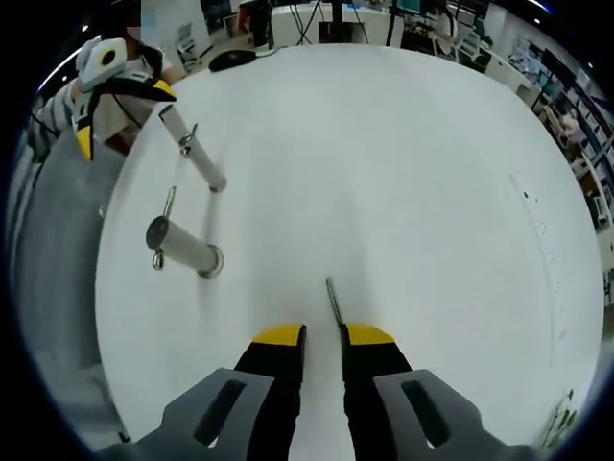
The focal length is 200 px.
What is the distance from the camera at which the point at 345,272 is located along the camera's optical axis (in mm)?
139

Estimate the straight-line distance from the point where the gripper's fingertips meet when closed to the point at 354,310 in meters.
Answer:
0.02

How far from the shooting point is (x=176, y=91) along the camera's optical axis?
0.930 feet

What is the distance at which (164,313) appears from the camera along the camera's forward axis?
0.13m

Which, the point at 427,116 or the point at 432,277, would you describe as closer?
the point at 432,277

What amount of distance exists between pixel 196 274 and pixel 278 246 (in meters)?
0.07

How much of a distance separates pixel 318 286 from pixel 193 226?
0.12 m

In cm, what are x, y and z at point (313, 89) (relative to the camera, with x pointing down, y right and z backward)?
(-19.8, -0.5, -22.7)

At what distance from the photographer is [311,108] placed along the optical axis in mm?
209

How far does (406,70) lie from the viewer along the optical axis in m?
0.27

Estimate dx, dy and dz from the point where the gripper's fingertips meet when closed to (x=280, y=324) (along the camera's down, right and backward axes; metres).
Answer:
(-0.001, -0.029, -0.002)

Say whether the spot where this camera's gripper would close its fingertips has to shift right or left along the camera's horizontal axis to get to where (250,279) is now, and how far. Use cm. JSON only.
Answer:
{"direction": "left", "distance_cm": 5.2}

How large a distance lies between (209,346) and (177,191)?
0.499 ft

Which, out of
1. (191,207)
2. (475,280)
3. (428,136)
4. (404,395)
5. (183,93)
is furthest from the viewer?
(183,93)

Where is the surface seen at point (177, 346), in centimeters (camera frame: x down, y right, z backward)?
(9.1, -11.3, -11.8)

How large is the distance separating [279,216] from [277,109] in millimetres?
149

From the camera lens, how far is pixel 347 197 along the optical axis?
161 millimetres

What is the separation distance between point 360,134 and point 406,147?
50 mm

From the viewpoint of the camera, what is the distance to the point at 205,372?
0.11 m

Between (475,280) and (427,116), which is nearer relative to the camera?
(475,280)

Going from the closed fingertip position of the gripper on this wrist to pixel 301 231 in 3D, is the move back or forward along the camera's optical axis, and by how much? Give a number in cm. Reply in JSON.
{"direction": "forward", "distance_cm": 2.6}

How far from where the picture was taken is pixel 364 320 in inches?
4.98

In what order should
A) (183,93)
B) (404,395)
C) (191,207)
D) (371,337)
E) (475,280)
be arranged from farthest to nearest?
(183,93), (191,207), (475,280), (371,337), (404,395)

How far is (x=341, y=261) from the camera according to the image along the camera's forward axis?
14.2 cm

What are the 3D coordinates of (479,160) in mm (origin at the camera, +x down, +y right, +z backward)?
(-91, 200, -179)

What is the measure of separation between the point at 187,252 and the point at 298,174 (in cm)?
11.1

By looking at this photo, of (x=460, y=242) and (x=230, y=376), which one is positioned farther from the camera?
(x=460, y=242)
